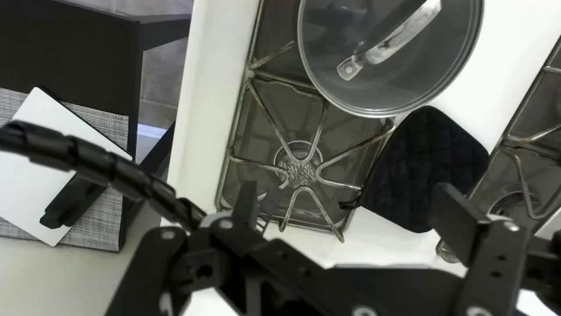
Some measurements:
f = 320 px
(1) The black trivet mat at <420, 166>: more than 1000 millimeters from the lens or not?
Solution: no
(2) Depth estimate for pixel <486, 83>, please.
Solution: ~442 millimeters
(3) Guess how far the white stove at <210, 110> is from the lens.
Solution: ~433 millimeters
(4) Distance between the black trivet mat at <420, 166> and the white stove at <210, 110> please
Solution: ~314 millimeters
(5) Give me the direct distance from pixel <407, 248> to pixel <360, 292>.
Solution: ~540 millimeters
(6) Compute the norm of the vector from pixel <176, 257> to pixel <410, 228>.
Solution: ~491 millimeters
